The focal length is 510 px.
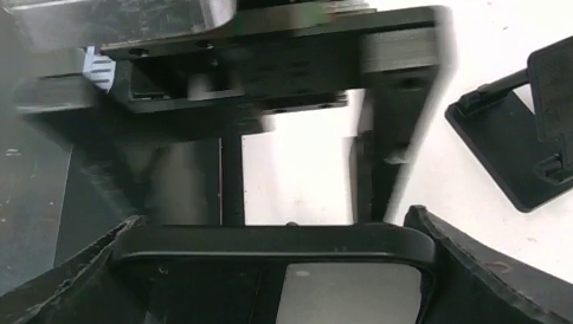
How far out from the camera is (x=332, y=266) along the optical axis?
10.8 cm

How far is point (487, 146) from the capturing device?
443 mm

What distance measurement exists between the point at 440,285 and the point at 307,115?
349 millimetres

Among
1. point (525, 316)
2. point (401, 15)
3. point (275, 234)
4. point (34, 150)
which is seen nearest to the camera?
point (525, 316)

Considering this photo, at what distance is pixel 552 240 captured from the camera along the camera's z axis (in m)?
0.409

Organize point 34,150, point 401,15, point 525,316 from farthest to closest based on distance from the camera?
point 34,150 > point 401,15 > point 525,316

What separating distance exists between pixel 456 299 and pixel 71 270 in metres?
0.081

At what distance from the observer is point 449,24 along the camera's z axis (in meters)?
0.523

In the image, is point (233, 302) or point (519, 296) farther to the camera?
point (233, 302)

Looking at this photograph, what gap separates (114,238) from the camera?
11.6cm

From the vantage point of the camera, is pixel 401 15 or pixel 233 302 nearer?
pixel 233 302

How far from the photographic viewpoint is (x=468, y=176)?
43.5 centimetres

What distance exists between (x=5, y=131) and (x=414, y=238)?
16.89 inches

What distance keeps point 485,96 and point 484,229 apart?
0.379 ft

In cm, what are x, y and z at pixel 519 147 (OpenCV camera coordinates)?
(20.2, -1.3, 44.4)

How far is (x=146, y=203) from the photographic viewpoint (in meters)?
0.184

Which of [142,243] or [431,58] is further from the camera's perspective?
[431,58]

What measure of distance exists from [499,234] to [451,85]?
15.0cm

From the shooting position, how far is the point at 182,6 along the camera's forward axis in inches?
3.86

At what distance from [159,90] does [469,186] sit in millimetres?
322

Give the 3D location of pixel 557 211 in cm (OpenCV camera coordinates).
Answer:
(22.3, 4.1, 42.2)

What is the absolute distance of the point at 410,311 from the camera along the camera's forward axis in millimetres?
120

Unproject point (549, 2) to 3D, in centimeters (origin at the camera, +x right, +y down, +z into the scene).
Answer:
(28.2, -17.1, 54.5)
